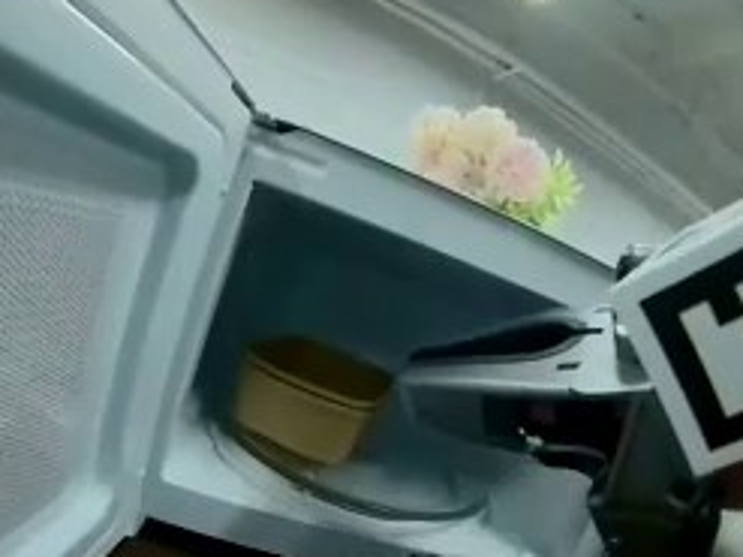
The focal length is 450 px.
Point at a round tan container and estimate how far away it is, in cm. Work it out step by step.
Location: (311, 401)
Endpoints: (238, 370), (369, 431)
Span in the image = √((369 - 238)² + (431 - 370)²) = 145 px
Physical span ≈ 10.7 cm
Depth = focal length × physical span / span in the image = 450 × 10.7 / 145 = 33.2 cm
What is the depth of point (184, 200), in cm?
16.8
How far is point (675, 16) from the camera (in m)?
2.86
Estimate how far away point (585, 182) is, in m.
3.94
